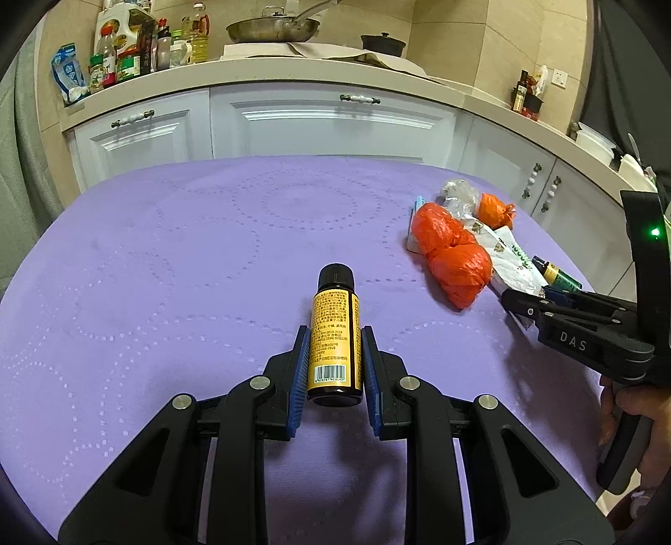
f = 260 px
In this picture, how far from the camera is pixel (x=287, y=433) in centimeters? about 6.5 centimeters
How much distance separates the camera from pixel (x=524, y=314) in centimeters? about 16.0 centimeters
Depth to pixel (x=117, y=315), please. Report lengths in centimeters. about 13.7 centimeters
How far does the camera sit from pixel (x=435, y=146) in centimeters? about 81.0 centimeters
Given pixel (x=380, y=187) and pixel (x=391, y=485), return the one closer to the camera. pixel (x=391, y=485)
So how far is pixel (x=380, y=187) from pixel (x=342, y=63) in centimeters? about 45.9 centimeters
